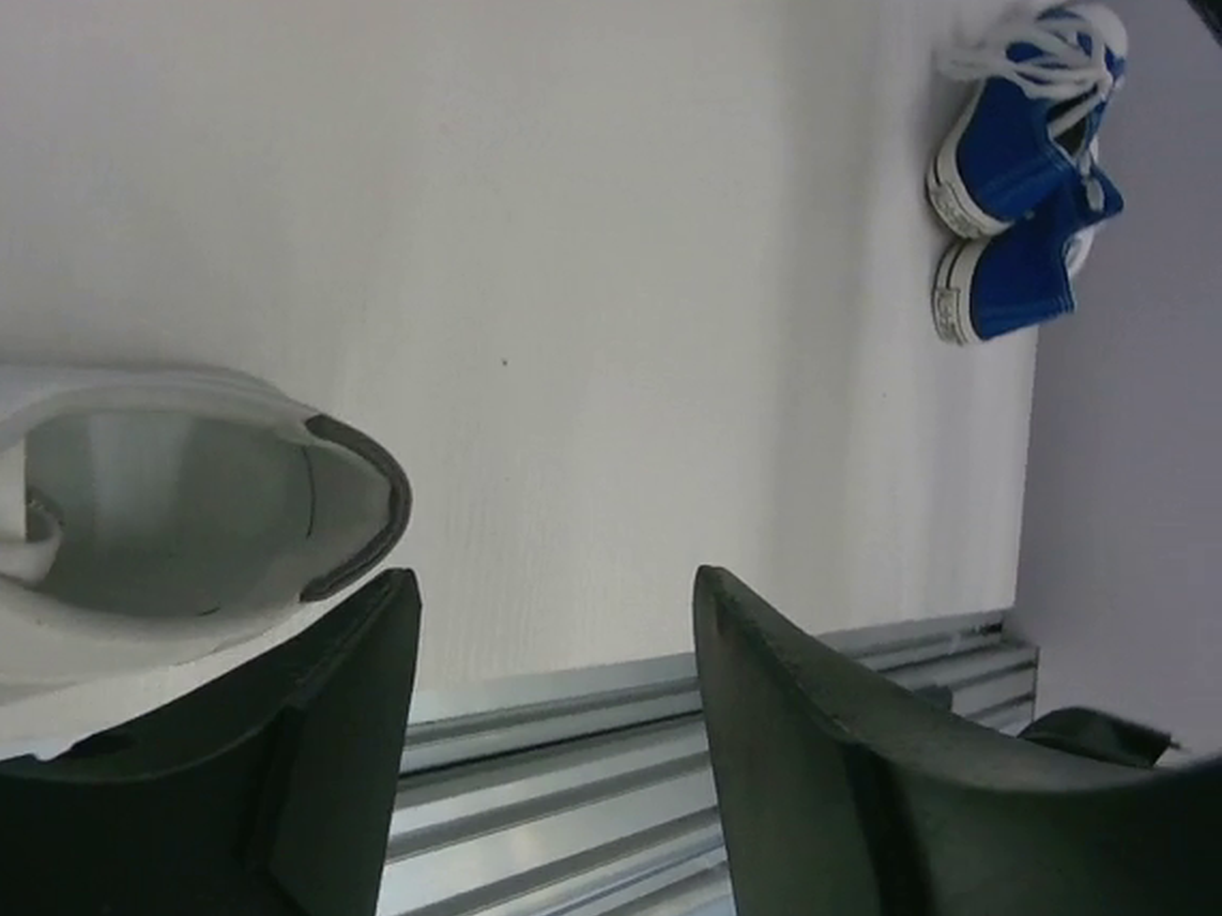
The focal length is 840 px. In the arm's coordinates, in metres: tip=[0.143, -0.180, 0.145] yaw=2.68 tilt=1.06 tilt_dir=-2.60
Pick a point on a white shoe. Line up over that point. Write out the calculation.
White shoe: at (78, 480)
Where the gripper would land: (315, 548)
Error right in the image ~ -0.044 m
Error up in the image ~ 0.017 m
Image right, in the arm's axes = (cos(yaw), sin(yaw)) = (cos(2.68), sin(2.68)) = (-0.895, 0.445)
Image up, in the arm's axes = (-sin(yaw), cos(yaw)) = (-0.445, -0.895)
Move = error right * image right + error up * image up = -0.044 * (-0.895, 0.445) + 0.017 * (-0.445, -0.895) = (0.032, -0.035) m
Goal = tip + move = (0.143, -0.180) + (0.032, -0.035) = (0.175, -0.215) m
Length of the move = sqrt(0.032**2 + (-0.035)**2) = 0.047 m
Lined up to begin with (within 0.02 m)? 0.047 >= 0.02, so no
